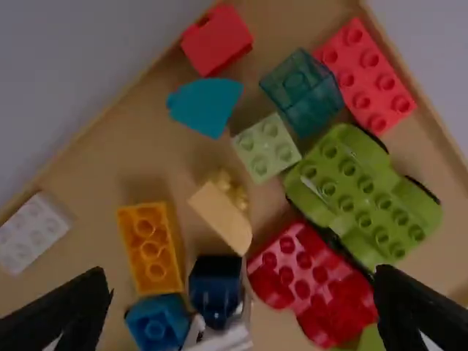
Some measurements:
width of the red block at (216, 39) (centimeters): 3.4
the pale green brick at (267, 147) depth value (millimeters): 171
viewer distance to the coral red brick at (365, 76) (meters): 0.164
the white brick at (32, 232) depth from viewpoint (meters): 0.203
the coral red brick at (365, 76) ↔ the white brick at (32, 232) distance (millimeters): 246
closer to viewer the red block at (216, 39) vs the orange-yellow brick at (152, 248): red block
